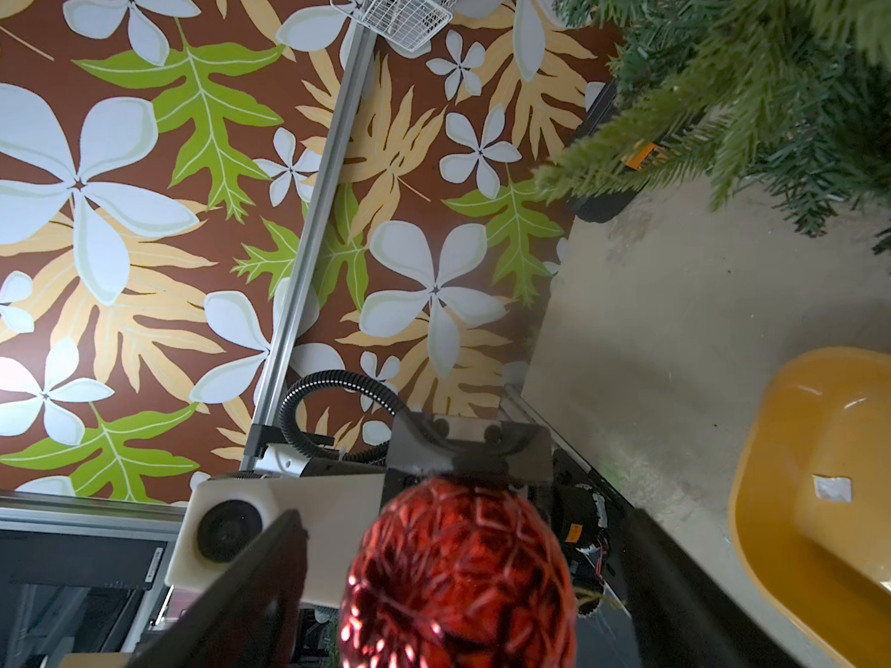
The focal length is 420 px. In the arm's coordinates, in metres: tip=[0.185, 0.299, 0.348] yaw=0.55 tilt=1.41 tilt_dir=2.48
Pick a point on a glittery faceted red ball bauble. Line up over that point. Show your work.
Glittery faceted red ball bauble: at (459, 589)
Spot straight below the gripper: (462, 533)
Error right in the picture ≈ 0.003 m
Error up in the picture ≈ -0.010 m
Picture right, in the arm's axes = (cos(yaw), sin(yaw)) = (cos(0.55), sin(0.55)) = (0.853, 0.523)
Picture up, in the arm's axes = (-sin(yaw), cos(yaw)) = (-0.523, 0.853)
Move = error right * picture right + error up * picture up = 0.003 * (0.853, 0.523) + (-0.010) * (-0.523, 0.853) = (0.008, -0.007) m
Goal = tip + move = (0.185, 0.299) + (0.008, -0.007) = (0.193, 0.292) m
Distance to move = sqrt(0.008^2 + (-0.007)^2) = 0.011 m
Lined up before the move (within 0.02 m)? 0.011 < 0.02, so yes
